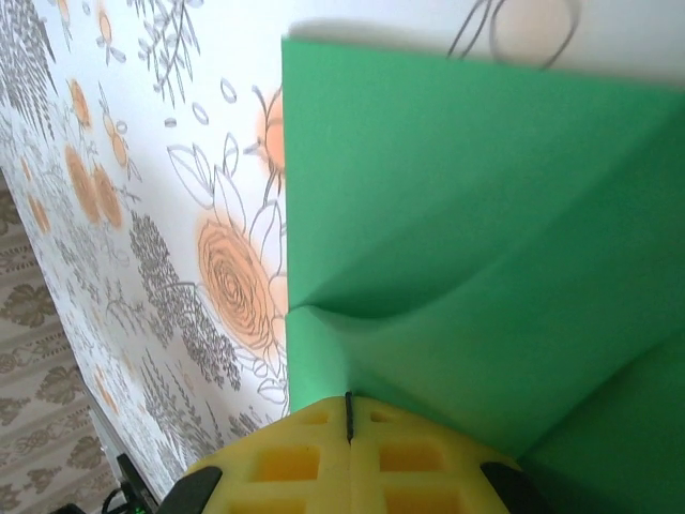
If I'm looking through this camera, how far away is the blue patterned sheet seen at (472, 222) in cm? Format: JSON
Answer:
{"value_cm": null}
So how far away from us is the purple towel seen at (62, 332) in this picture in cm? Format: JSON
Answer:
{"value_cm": null}
